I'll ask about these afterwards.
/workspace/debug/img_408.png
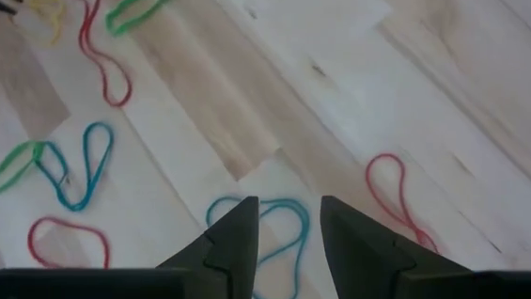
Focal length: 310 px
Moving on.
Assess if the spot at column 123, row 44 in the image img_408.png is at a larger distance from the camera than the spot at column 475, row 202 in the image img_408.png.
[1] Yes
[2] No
1

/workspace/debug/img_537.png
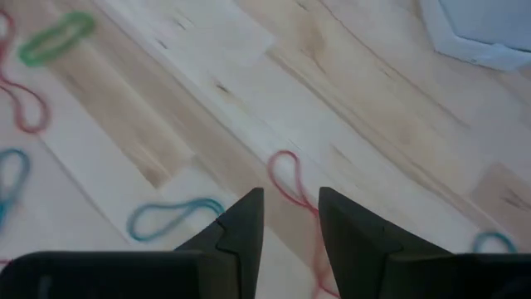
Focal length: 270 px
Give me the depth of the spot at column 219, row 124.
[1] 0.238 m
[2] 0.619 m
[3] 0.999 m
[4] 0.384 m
1

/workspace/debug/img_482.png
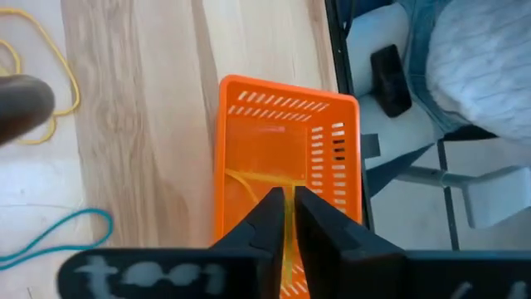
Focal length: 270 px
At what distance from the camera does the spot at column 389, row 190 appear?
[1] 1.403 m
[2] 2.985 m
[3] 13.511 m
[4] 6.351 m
1

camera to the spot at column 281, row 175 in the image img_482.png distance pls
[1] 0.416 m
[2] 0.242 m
2

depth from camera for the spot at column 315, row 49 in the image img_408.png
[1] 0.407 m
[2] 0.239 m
2

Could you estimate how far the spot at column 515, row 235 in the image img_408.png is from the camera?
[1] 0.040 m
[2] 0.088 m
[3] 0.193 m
3

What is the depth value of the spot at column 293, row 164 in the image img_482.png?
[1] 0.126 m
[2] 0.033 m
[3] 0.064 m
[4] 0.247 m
4

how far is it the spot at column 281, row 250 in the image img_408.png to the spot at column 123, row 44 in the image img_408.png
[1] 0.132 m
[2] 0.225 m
2

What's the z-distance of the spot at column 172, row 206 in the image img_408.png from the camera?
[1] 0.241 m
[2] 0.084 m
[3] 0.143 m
1

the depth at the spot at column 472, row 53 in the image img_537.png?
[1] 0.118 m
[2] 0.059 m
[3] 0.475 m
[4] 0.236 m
4

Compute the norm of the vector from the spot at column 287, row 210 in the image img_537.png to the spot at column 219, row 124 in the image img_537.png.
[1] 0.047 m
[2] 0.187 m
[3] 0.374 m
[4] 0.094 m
4

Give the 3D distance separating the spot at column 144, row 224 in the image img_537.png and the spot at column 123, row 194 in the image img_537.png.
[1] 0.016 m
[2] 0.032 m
2

